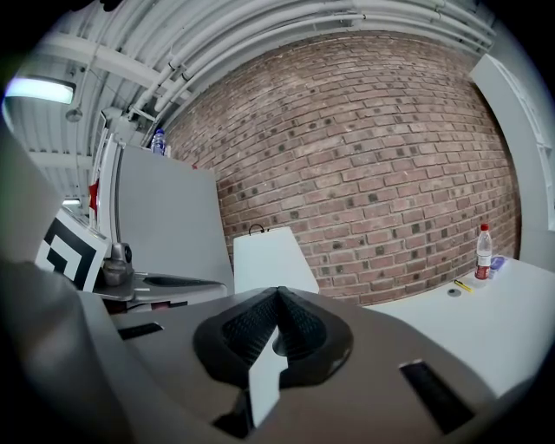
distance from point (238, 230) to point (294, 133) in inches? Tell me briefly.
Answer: Roughly 23.6 inches in a straight line.
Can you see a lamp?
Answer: yes
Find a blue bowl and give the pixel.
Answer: This photo doesn't show any blue bowl.
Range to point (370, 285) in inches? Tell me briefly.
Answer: Around 19.8 inches.
